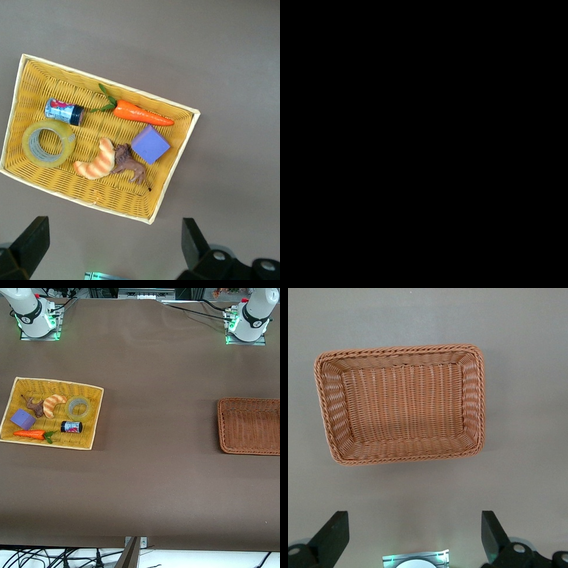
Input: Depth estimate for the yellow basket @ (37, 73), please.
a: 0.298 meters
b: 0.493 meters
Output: b
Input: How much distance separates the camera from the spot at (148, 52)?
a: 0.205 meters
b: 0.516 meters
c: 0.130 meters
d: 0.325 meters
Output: b
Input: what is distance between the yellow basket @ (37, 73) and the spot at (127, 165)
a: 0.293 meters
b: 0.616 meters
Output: a
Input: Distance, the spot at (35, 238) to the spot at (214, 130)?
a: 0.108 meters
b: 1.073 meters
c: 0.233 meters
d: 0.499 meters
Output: d
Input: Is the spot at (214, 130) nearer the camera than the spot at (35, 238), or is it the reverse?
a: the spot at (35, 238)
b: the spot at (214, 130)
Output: a
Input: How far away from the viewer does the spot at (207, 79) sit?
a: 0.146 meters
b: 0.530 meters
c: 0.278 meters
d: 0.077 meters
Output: b
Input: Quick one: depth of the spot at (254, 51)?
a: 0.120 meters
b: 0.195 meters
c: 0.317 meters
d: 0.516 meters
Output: d
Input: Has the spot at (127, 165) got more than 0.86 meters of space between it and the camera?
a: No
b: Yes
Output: a
